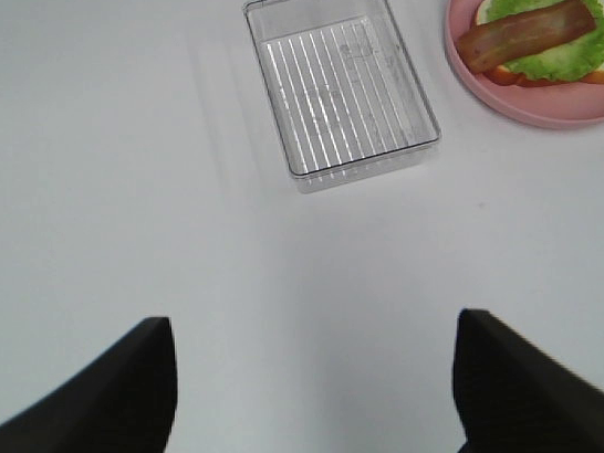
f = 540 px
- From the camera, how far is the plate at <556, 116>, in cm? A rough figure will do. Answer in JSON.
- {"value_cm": 50}
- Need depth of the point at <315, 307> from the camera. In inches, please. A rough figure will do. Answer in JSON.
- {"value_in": 18}
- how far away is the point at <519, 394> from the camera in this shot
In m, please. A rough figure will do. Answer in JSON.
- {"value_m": 0.09}
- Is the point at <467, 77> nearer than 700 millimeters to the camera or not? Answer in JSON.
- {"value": true}
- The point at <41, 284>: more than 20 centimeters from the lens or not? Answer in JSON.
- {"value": true}
